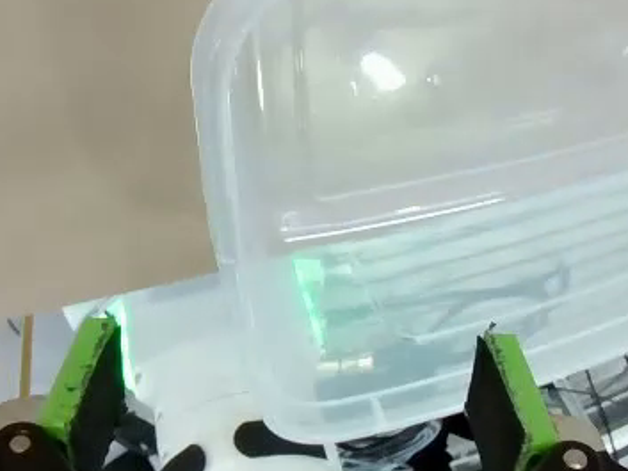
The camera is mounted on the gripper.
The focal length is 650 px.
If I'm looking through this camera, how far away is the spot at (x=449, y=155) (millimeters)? Approximately 316 millimeters.
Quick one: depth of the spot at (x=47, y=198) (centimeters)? Approximately 27.0 centimeters.
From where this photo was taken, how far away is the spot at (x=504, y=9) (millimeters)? Approximately 268 millimeters.
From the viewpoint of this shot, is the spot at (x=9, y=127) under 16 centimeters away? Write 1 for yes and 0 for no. 0
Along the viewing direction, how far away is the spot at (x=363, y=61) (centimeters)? Approximately 26.8 centimeters.
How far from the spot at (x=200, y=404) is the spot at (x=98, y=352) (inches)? Approximately 11.0 inches.
